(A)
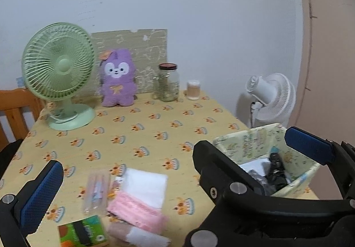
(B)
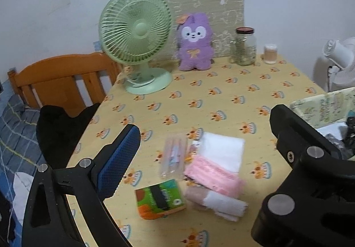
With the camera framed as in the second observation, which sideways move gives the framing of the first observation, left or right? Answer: right
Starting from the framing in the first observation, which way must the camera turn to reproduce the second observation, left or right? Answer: left
